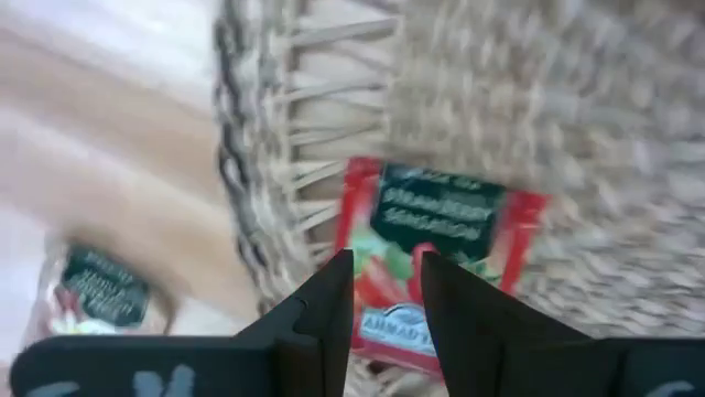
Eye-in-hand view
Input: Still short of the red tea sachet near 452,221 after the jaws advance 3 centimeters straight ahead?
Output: No
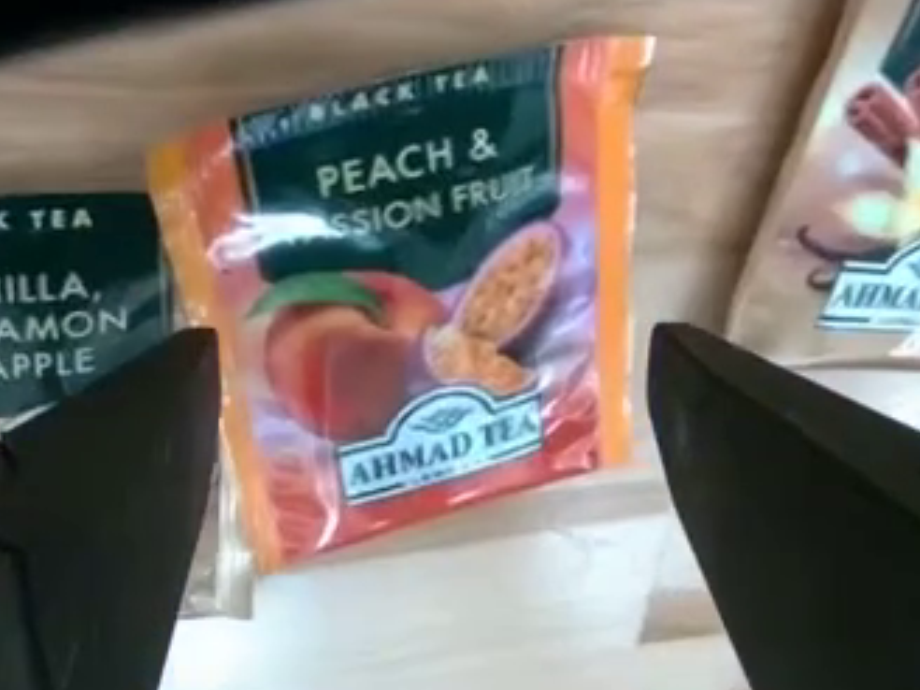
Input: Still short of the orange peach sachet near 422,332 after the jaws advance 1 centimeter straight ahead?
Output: Yes
